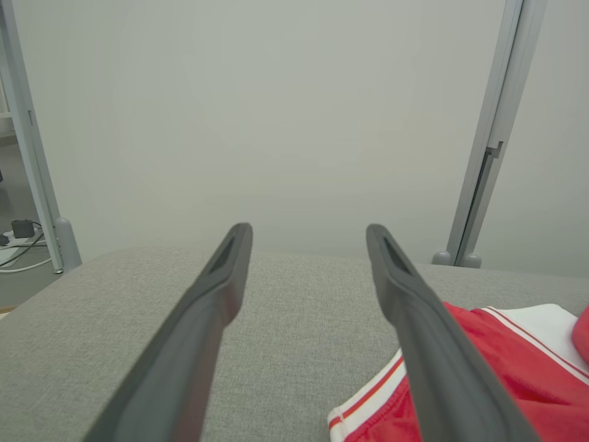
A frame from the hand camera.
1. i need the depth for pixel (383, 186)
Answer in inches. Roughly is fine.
26 in
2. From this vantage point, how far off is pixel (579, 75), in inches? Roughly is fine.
20 in
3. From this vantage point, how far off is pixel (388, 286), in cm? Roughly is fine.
8 cm
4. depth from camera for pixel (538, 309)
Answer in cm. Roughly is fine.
31 cm
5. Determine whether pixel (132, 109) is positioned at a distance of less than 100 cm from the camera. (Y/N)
Y
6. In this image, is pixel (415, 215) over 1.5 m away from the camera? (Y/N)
N
